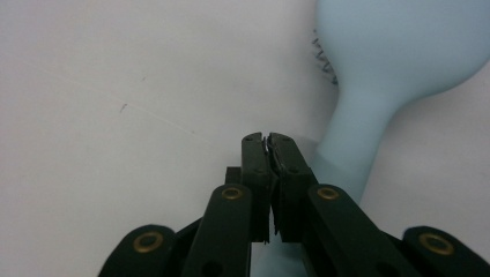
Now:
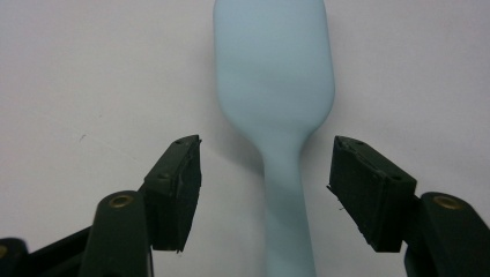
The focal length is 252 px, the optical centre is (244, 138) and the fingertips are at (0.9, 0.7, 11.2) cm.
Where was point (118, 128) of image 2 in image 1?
[168, 94]
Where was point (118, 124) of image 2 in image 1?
[167, 88]
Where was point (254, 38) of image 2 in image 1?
out of view
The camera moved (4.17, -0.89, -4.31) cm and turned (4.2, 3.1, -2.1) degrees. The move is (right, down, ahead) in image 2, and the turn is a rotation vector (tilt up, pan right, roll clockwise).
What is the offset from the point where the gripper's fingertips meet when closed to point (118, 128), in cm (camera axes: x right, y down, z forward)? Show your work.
Same point in image 1: (168, 94)
Lens distortion: small
With the camera's turn undone = (168, 94) rotated by (-4.2, -3.1, 2.1) degrees = (155, 109)
Disparity in x = 155 − 118 = 37 px
Pixels from centre = 155 − 244 = -89 px
Depth = (focal length × move right − pixels from centre × move ahead) ÷ disparity = (252 × 4.17 − (-89) × (-4.31)) ÷ 37 = (1050.84 − 383.59) ÷ 37 = 667.25 ÷ 37 = 18.0 cm
Right of the camera = (x − centre x) × depth ÷ focal length = (118 − 244) × 18.0 ÷ 252 = -9.0 cm
Down from the camera = (y − centre y) × depth ÷ focal length = (128 − 138) × 18.0 ÷ 252 = -0.7 cm
Offset = (right, down, depth) − fingertips = (-9.0, -0.7, 18.0) − (0.9, 0.7, 11.2) = (-9.9, -1.4, 6.8) cm
If I closed now, would that point be between the fingertips? no
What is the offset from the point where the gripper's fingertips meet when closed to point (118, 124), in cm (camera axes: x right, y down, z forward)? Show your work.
Same point in image 1: (167, 88)
Lens distortion: small
With the camera's turn undone = (167, 88) rotated by (-4.2, -3.1, 2.1) degrees = (154, 103)
Disparity in x = 154 − 118 = 36 px
Pixels from centre = 154 − 244 = -90 px
Depth = (focal length × move right − pixels from centre × move ahead) ÷ disparity = (252 × 4.17 − (-90) × (-4.31)) ÷ 36 = (1050.84 − 387.9) ÷ 36 = 662.94 ÷ 36 = 18.4 cm
Right of the camera = (x − centre x) × depth ÷ focal length = (118 − 244) × 18.4 ÷ 252 = -9.2 cm
Down from the camera = (y − centre y) × depth ÷ focal length = (124 − 138) × 18.4 ÷ 252 = -1.0 cm
Offset = (right, down, depth) − fingertips = (-9.2, -1.0, 18.4) − (0.9, 0.7, 11.2) = (-10.1, -1.7, 7.2) cm
If I closed now, would that point be between the fingertips? no
